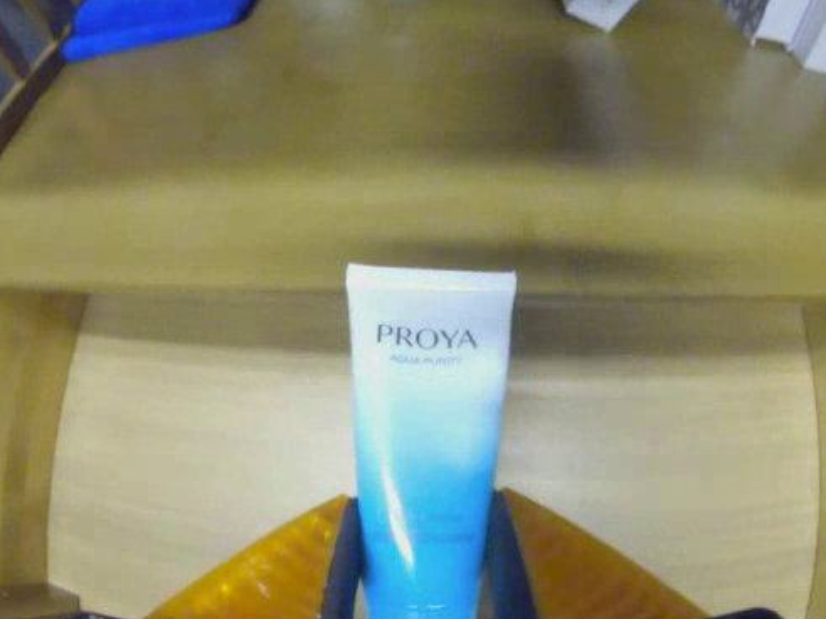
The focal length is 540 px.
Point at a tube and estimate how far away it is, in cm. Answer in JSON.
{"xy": [429, 463], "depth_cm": 12.0}
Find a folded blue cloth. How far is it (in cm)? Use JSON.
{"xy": [174, 2], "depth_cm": 27.0}
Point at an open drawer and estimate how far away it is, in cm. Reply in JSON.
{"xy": [5, 431], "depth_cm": 22.7}
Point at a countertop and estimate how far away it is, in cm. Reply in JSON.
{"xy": [434, 160], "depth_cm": 21.9}
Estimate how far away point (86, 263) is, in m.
0.204
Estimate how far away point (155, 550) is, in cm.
24.2
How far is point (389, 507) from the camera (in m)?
0.118
